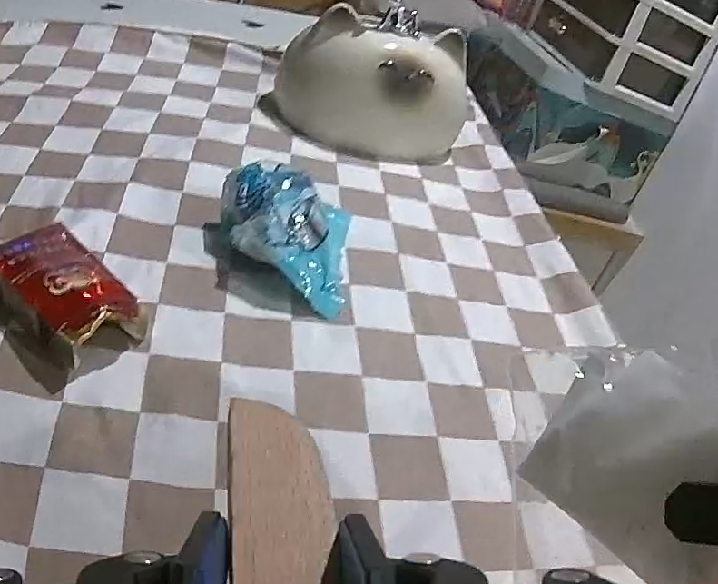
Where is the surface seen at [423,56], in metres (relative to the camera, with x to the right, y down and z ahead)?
(0.059, -0.205, 0.564)

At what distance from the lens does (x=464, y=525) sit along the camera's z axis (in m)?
0.312

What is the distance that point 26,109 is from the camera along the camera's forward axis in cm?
50.3

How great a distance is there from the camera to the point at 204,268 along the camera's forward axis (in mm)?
407

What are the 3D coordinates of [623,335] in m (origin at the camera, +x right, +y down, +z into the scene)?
(0.537, 0.077, 1.300)

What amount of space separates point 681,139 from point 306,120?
36.06 inches

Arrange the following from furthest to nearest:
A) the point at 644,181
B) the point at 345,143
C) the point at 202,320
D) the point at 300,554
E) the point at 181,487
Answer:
the point at 644,181, the point at 345,143, the point at 202,320, the point at 181,487, the point at 300,554

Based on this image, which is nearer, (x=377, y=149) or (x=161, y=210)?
(x=161, y=210)

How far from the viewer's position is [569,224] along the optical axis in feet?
4.065

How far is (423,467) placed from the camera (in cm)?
33.4

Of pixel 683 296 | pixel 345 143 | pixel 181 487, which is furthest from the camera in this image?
pixel 683 296

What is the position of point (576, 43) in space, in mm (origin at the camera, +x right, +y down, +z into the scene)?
(405, -462, 1145)

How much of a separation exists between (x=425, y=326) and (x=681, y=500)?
245 millimetres

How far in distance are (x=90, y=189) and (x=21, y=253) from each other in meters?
0.125

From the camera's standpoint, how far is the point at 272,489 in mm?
150

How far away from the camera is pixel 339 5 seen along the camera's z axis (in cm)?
54.8

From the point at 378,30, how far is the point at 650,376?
43.8cm

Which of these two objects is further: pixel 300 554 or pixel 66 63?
pixel 66 63

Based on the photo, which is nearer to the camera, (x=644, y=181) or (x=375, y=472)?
(x=375, y=472)

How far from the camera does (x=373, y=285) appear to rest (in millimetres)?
442

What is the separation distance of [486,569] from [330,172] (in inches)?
13.60

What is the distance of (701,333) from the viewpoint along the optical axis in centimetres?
108.8

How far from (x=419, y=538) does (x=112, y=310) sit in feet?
0.605
